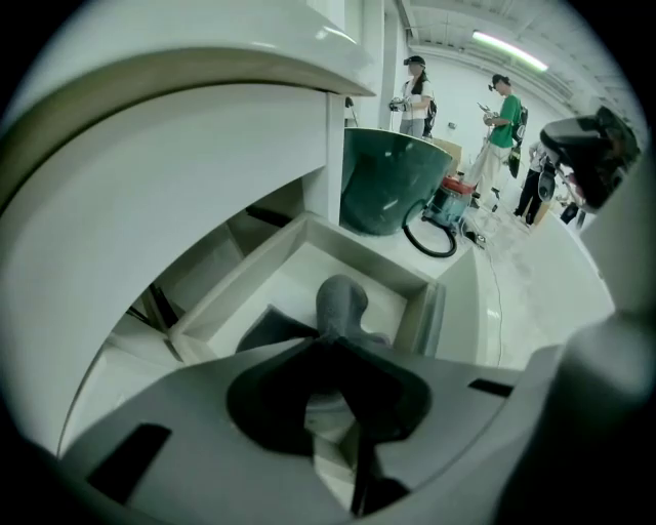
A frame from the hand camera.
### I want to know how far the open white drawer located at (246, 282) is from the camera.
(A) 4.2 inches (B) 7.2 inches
(B)

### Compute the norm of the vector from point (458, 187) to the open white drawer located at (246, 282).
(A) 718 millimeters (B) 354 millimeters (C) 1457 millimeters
(C)

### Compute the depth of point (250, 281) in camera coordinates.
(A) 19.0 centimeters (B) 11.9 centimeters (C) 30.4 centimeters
(A)

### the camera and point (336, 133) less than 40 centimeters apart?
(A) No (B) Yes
(B)

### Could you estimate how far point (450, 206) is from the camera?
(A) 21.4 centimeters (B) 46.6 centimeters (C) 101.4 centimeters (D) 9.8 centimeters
(C)

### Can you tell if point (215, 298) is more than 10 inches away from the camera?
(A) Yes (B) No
(B)

